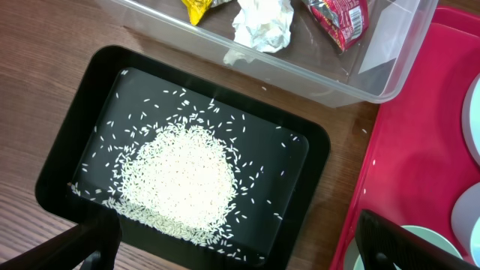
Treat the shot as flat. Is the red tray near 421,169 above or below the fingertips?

The red tray near 421,169 appears above the fingertips in the shot.

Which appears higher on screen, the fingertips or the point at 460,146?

In the frame, the point at 460,146 appears higher than the fingertips.

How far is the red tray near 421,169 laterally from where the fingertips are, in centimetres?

Probably 22.0 cm right.

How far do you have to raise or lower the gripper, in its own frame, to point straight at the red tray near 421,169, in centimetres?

Move the gripper 9.3 cm down.

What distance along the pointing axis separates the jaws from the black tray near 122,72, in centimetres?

Close to 22.0 cm.

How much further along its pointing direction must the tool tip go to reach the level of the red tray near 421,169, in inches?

The red tray near 421,169: 6.9 in.

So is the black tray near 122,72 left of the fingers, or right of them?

It's left for the black tray near 122,72.

